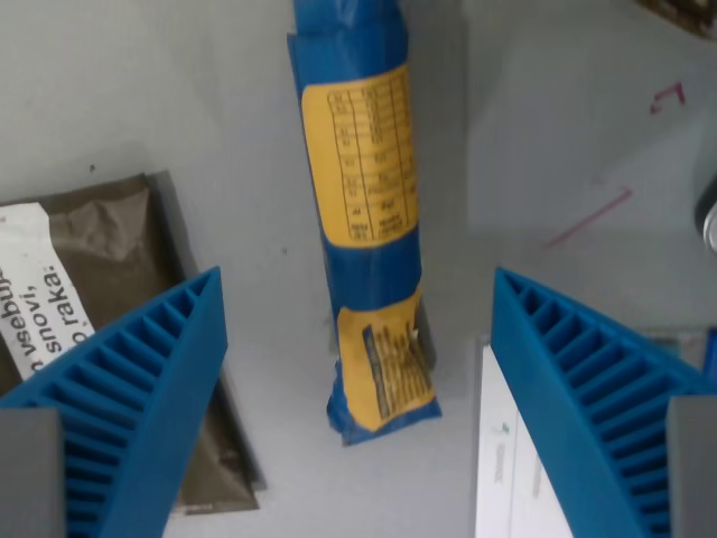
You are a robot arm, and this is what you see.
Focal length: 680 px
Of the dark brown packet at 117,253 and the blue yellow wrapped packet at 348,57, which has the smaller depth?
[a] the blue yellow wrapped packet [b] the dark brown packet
[a] the blue yellow wrapped packet
